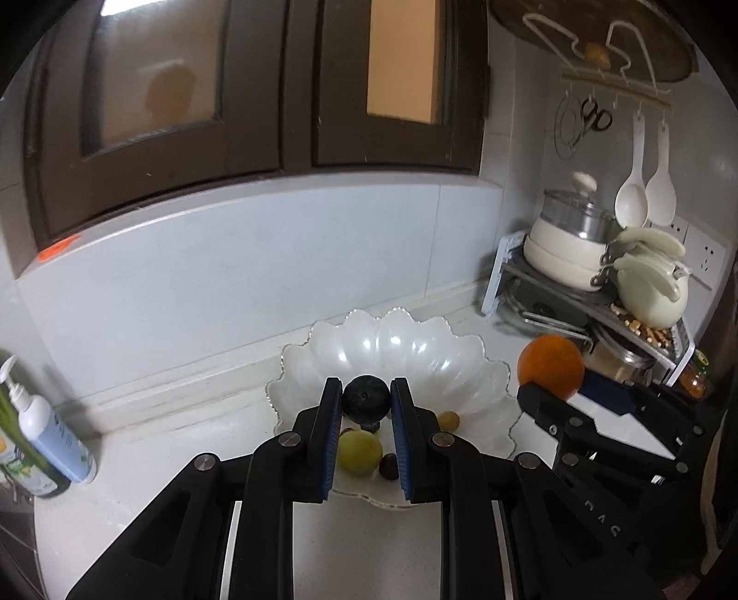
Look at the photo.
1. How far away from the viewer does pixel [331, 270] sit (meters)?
0.366 m
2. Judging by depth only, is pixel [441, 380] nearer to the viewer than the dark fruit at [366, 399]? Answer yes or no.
no
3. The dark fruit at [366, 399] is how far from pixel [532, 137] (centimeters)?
62.3 cm
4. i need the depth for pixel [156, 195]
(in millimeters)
247 mm
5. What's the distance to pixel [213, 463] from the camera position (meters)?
0.061 m
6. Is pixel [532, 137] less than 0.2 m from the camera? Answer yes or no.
no
